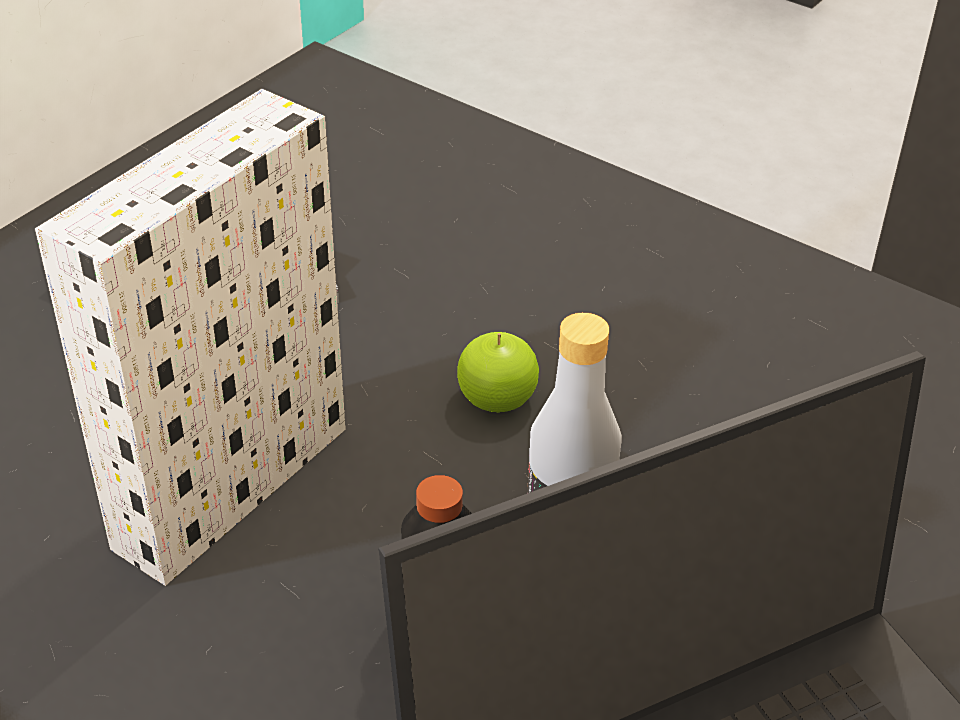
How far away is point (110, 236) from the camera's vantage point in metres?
0.863

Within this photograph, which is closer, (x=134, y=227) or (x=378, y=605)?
(x=134, y=227)

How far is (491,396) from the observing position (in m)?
1.141

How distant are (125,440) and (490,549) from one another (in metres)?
0.286

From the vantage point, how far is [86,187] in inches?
55.08

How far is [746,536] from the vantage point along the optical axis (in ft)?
2.945

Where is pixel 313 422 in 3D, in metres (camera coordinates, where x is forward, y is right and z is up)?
(1.113, -0.127, -0.048)

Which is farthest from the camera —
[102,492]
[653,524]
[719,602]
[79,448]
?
[79,448]

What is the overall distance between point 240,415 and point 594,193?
0.509 m

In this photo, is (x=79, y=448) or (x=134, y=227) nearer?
(x=134, y=227)

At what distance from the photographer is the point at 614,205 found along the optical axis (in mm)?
1390

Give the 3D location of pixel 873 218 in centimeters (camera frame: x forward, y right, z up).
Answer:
(296.0, 79.7, 28.7)

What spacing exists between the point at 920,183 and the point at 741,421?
1777 mm

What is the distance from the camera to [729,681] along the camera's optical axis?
97.0 centimetres

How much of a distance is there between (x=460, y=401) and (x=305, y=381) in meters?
0.156

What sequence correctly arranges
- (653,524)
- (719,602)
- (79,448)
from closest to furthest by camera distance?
1. (653,524)
2. (719,602)
3. (79,448)

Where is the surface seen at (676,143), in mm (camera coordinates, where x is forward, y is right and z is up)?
(3153, 424, 467)

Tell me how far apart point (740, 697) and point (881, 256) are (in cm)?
178.8

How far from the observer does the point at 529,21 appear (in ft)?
11.617

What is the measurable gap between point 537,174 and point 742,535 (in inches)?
24.14

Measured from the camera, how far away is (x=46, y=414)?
116.7 cm

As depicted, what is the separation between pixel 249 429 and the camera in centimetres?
104.4
